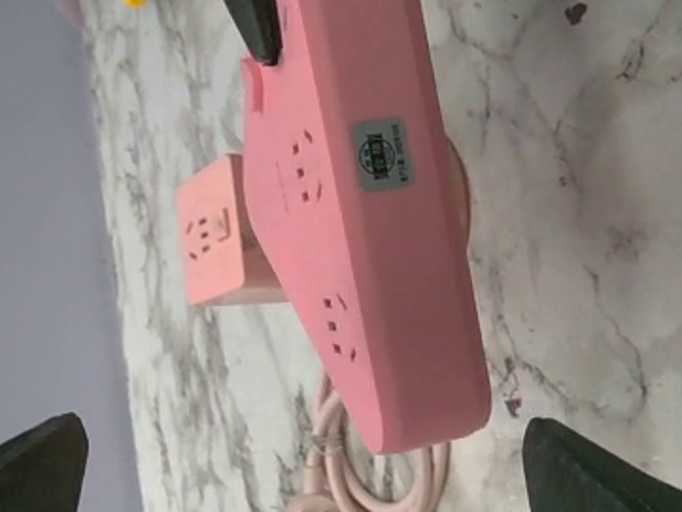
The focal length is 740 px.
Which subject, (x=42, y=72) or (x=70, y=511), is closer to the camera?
(x=70, y=511)

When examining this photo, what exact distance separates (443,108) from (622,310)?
12.8 cm

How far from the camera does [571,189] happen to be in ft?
0.926

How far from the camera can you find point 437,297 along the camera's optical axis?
0.180 m

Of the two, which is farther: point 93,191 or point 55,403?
point 93,191

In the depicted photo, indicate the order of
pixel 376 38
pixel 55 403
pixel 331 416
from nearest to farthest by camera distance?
pixel 376 38
pixel 331 416
pixel 55 403

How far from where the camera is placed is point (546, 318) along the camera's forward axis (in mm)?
290

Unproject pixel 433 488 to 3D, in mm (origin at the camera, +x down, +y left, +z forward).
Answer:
(107, -43, 332)

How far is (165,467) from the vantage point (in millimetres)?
632

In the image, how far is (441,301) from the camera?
18.0cm

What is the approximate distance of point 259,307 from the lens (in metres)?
0.485

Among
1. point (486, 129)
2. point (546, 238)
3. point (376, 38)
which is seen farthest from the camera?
point (486, 129)

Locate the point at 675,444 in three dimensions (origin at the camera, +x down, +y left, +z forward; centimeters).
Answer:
(6.3, -11.3, 24.3)

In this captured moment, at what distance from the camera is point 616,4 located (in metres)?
0.269

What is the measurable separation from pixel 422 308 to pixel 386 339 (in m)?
0.011

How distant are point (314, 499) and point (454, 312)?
0.797ft

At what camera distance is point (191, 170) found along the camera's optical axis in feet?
1.884

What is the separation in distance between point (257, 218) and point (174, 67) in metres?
0.371

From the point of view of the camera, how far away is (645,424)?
25.3cm

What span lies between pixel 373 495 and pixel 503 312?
0.136 m

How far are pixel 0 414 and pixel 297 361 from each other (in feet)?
1.203

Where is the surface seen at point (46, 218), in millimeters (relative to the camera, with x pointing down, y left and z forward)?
(-37, 294, 743)

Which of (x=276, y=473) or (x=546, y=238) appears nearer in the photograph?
(x=546, y=238)
